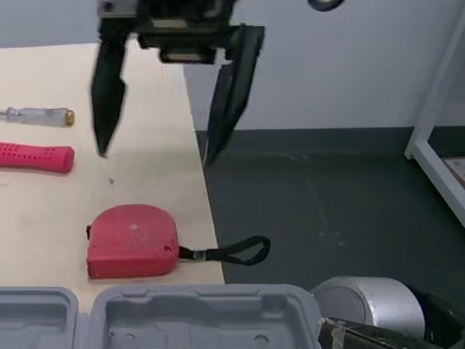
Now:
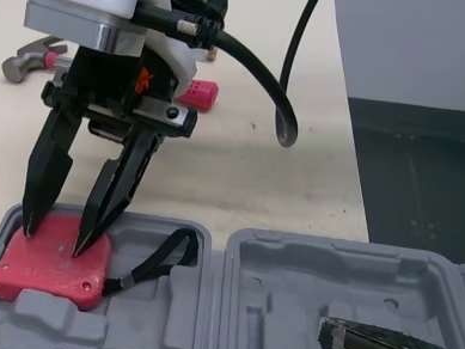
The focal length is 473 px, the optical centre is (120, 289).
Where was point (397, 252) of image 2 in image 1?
[257, 290]
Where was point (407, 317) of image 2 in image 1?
out of view
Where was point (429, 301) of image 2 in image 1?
[295, 333]
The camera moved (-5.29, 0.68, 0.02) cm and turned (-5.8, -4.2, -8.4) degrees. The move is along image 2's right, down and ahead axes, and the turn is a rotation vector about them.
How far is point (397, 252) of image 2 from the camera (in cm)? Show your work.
Same point in image 1: (257, 290)
Lens distortion: small
Without the rotation = (257, 290) rotated by (5.8, 4.2, 8.4) degrees = (298, 265)
Disparity in x = 298 - 397 = -99 px
Pixels from centre = 298 - 120 = 178 px
Depth = (focal length * move right - pixels from centre * move ahead) / disparity = (473 * (-5.29) - 178 * 0.02) / (-99) = (-2502.17 - 3.56) / (-99) = -2505.73 / (-99) = 25.3 cm
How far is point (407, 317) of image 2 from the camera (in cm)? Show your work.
Same point in image 1: out of view, so can't triangulate
Depth by eye ~ 24.3 cm
